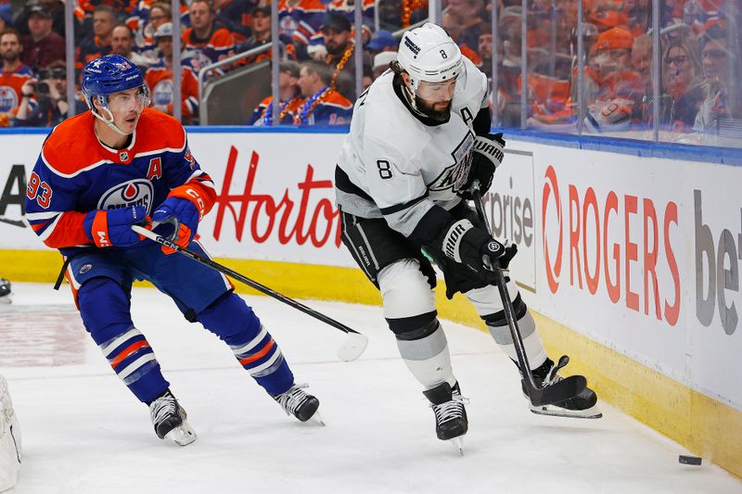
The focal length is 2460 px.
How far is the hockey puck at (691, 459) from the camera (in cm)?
621.5
